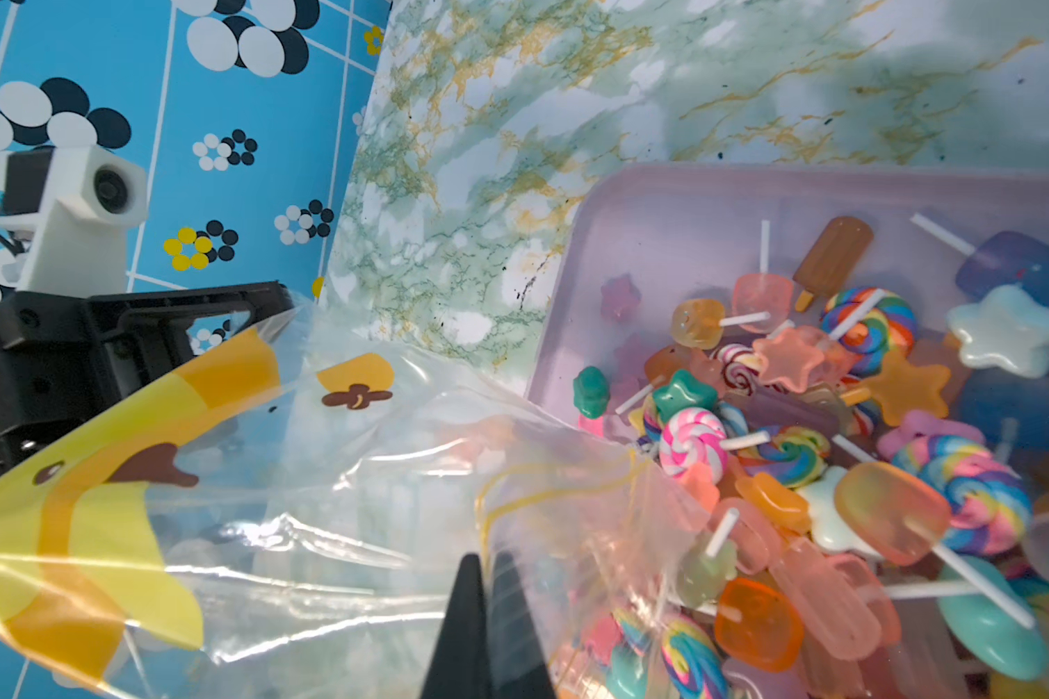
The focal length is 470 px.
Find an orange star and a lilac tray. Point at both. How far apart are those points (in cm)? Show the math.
Orange star: pixel (906, 388), depth ~ 14.9 cm
Lilac tray: pixel (669, 221), depth ~ 22.7 cm
Gap in the image plane ~ 7.7 cm
Depth gap = 22.7 - 14.9 = 7.8 cm
Distance = sqrt(gap in the image plane**2 + depth gap**2) = sqrt(7.7**2 + 7.8**2) = 11.0 cm
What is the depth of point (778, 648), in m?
0.133
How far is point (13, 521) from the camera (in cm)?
11.8
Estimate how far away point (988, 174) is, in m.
0.147
